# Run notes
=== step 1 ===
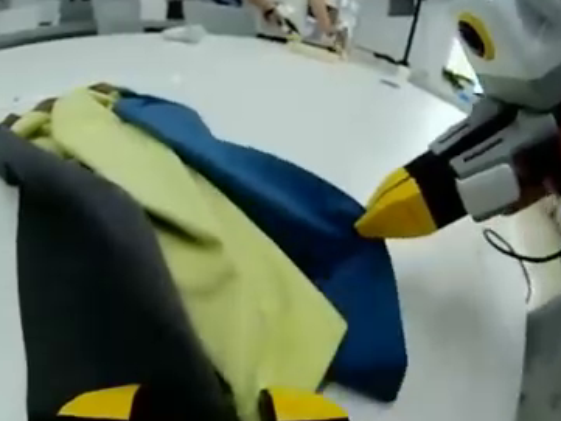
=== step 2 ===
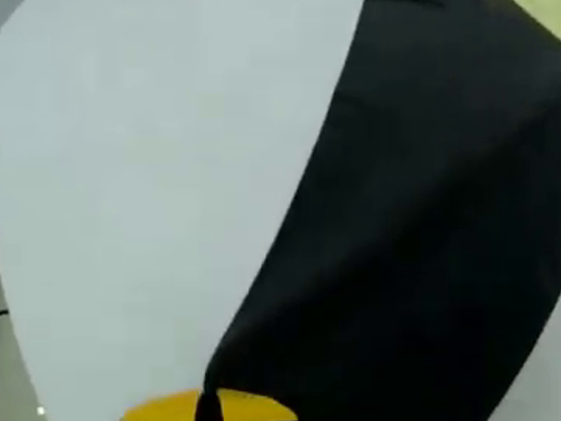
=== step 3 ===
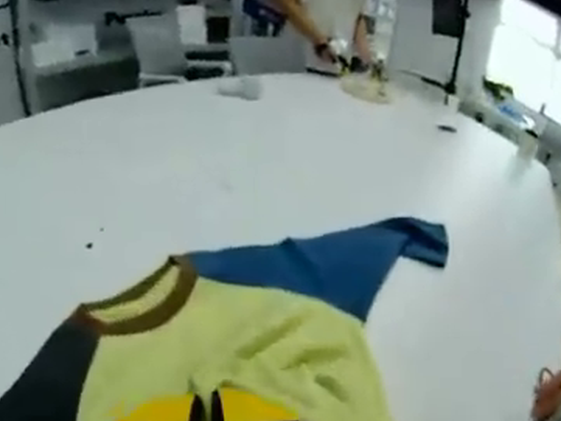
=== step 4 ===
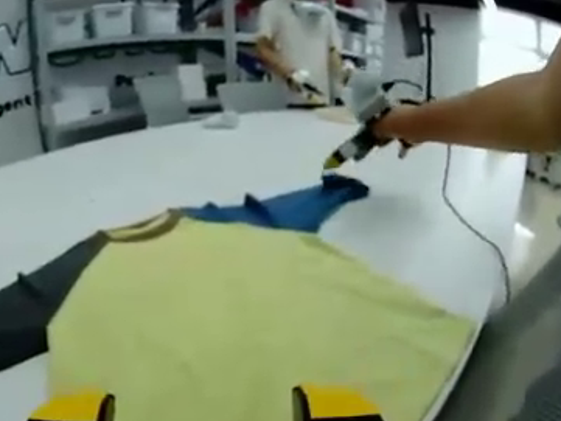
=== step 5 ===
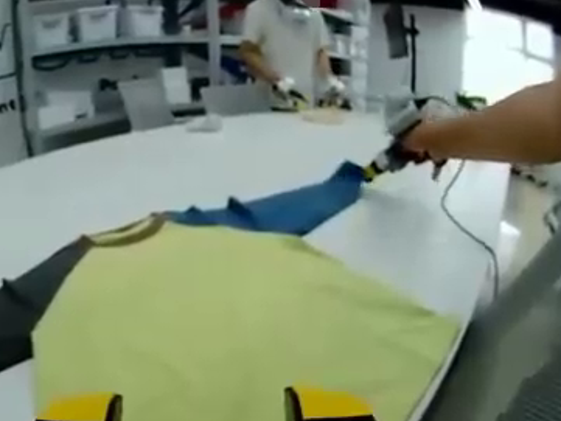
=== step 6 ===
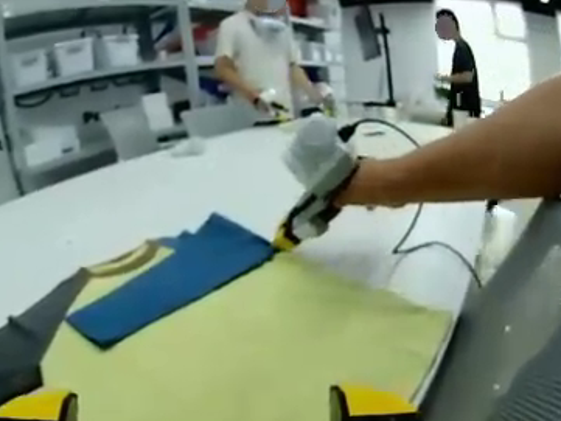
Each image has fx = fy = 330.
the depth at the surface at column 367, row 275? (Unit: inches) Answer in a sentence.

The z-distance from the camera to the surface at column 367, row 275 is 16.1 in.

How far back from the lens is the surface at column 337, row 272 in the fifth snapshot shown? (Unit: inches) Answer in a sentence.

The depth of the surface at column 337, row 272 in the fifth snapshot shown is 15.1 in.

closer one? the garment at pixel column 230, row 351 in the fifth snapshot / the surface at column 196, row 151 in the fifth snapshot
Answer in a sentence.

Between the garment at pixel column 230, row 351 in the fifth snapshot and the surface at column 196, row 151 in the fifth snapshot, the lens is nearest to the garment at pixel column 230, row 351 in the fifth snapshot.

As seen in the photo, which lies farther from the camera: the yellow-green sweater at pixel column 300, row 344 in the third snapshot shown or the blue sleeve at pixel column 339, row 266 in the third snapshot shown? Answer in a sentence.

Of the yellow-green sweater at pixel column 300, row 344 in the third snapshot shown and the blue sleeve at pixel column 339, row 266 in the third snapshot shown, the more remote from the camera is the blue sleeve.

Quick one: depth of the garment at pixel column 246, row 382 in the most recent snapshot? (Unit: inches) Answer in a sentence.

The z-distance from the camera to the garment at pixel column 246, row 382 in the most recent snapshot is 9.9 in.

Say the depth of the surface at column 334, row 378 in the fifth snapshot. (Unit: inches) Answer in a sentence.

The distance from the camera to the surface at column 334, row 378 in the fifth snapshot is 9.7 in.

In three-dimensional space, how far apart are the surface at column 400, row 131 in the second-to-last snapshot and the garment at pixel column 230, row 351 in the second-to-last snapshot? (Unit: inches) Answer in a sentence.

The garment at pixel column 230, row 351 in the second-to-last snapshot lies at a distance from the surface at column 400, row 131 in the second-to-last snapshot of about 17.5 in.

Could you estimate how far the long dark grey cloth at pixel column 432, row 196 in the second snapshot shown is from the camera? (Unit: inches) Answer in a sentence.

The picture puts the long dark grey cloth at pixel column 432, row 196 in the second snapshot shown at a depth of 4.6 in.

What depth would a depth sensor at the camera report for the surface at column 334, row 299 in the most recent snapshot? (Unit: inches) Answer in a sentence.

The depth at the surface at column 334, row 299 in the most recent snapshot is 14.2 in.

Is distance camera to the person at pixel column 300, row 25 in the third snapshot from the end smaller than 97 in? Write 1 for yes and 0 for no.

1

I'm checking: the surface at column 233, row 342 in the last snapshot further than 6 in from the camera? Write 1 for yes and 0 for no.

1

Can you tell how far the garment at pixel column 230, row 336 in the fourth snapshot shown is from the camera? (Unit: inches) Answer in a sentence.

Measured from the camera, the garment at pixel column 230, row 336 in the fourth snapshot shown is 10.8 in away.

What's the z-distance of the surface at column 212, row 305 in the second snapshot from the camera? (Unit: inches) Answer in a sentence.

The surface at column 212, row 305 in the second snapshot has a depth from the camera of 5.3 in.

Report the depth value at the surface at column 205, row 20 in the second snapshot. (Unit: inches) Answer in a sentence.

The surface at column 205, row 20 in the second snapshot is at a depth of 7.7 in.

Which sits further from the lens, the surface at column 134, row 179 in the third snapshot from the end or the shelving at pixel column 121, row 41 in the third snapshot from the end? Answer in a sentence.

From the camera's viewpoint, the farther of the shelving at pixel column 121, row 41 in the third snapshot from the end and the surface at column 134, row 179 in the third snapshot from the end is the shelving at pixel column 121, row 41 in the third snapshot from the end.

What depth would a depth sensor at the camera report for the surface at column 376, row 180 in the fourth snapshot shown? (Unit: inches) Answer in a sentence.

The camera is separated from the surface at column 376, row 180 in the fourth snapshot shown by 27.5 in.

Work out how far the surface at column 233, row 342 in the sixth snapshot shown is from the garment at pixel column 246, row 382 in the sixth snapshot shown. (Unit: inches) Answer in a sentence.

The surface at column 233, row 342 in the sixth snapshot shown and the garment at pixel column 246, row 382 in the sixth snapshot shown sit about 2.1 in from each other.

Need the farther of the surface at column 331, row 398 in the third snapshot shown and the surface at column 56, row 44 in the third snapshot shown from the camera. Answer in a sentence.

Out of the surface at column 331, row 398 in the third snapshot shown and the surface at column 56, row 44 in the third snapshot shown, the one further from the camera is the surface at column 56, row 44 in the third snapshot shown.

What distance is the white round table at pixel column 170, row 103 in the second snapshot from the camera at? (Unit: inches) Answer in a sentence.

The distance from the camera to the white round table at pixel column 170, row 103 in the second snapshot is 7.0 in.

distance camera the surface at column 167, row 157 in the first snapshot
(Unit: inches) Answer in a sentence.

The surface at column 167, row 157 in the first snapshot lies at roughly 8.6 in from the camera.

